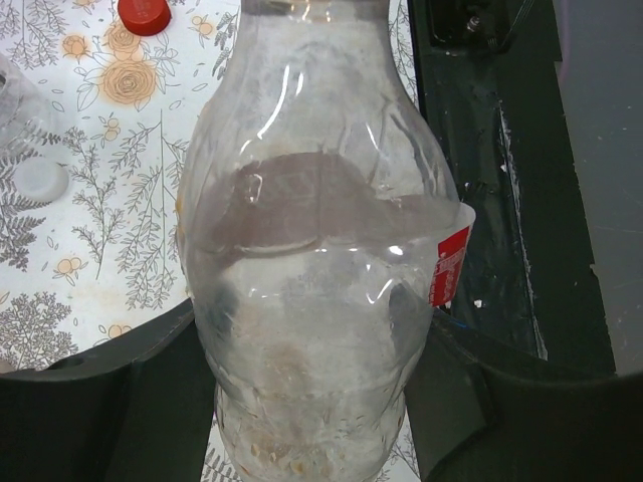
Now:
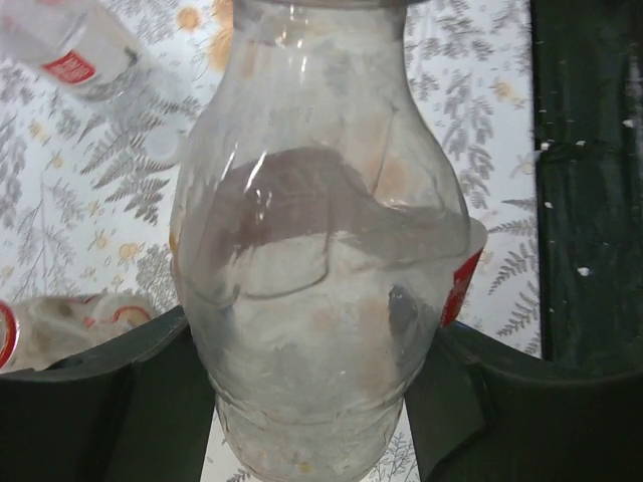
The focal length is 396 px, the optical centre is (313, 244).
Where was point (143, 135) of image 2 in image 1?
[13, 167]
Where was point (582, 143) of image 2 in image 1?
[467, 184]
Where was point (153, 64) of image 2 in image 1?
[28, 91]
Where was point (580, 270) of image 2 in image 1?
[476, 303]
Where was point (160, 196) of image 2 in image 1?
[32, 237]
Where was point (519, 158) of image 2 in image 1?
hidden
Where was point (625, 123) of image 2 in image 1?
[502, 167]
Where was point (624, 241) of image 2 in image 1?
[509, 274]
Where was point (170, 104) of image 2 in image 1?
[50, 135]
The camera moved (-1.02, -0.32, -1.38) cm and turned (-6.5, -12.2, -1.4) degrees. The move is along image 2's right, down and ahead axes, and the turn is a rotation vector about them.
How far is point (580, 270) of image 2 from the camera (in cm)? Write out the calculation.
Same point in image 1: (476, 303)
Lens distortion: small
With the camera's turn undone = (476, 303) rotated by (6.5, 12.2, 1.4) degrees = (582, 267)
Shift in y = 267 − 270 = -3 px, too small to triangulate
Depth by eye ≈ 27.7 cm
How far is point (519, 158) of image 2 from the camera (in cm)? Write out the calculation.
Same point in image 1: hidden, so can't triangulate
Depth by eye ≈ 28.9 cm
